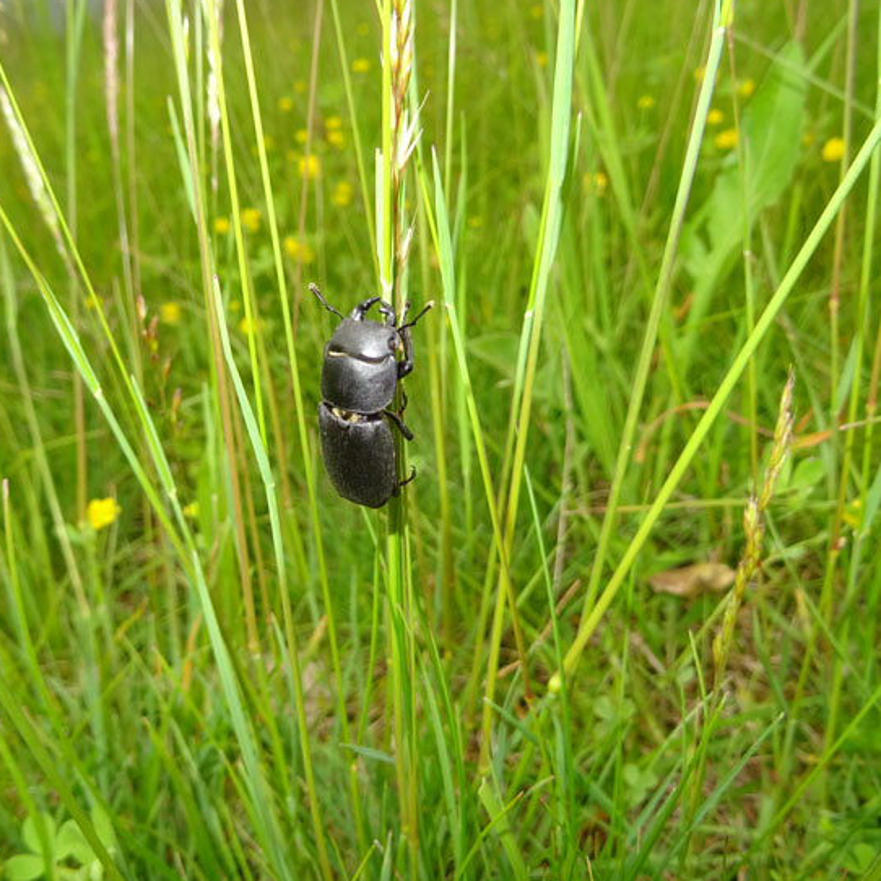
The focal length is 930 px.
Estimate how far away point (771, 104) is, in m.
0.366
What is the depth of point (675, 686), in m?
0.292
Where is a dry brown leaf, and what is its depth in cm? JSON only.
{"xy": [693, 579], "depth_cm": 30.7}
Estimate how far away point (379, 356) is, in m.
0.222
